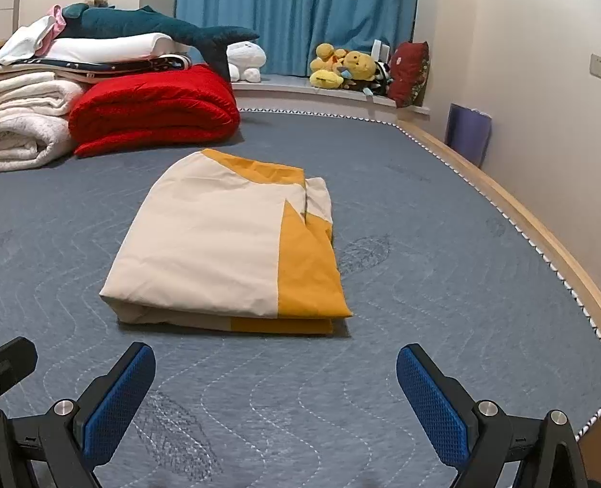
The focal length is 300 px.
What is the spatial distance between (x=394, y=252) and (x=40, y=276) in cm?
58.6

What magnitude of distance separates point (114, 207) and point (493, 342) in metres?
0.710

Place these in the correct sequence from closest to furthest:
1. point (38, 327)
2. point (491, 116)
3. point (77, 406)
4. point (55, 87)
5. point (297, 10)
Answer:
1. point (77, 406)
2. point (38, 327)
3. point (55, 87)
4. point (491, 116)
5. point (297, 10)

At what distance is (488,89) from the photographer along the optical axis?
1134 millimetres

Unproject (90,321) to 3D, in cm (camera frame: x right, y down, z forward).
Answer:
(-25.4, 9.3, 28.6)

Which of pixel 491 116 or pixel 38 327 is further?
pixel 491 116

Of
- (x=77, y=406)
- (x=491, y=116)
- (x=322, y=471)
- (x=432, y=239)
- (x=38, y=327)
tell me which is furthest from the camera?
(x=491, y=116)

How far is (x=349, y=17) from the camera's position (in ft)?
5.468

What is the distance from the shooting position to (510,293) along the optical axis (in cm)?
43.8

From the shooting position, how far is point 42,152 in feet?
2.306

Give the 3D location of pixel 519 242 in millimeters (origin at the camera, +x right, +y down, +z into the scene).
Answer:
(561, -13, 607)

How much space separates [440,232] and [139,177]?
70.2 centimetres

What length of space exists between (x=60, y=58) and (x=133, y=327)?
3.515 feet

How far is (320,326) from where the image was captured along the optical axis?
12.75 inches

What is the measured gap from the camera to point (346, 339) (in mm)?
320

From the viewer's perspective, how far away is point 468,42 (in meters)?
1.146

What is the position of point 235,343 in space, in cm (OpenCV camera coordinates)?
(-6.9, 10.7, 30.2)

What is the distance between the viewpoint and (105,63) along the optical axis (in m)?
0.730

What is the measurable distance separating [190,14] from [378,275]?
2130 millimetres

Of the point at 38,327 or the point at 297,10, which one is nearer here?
the point at 38,327

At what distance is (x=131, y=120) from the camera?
0.789 metres

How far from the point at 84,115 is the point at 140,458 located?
38.67 inches

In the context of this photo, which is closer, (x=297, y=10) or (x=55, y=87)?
(x=55, y=87)
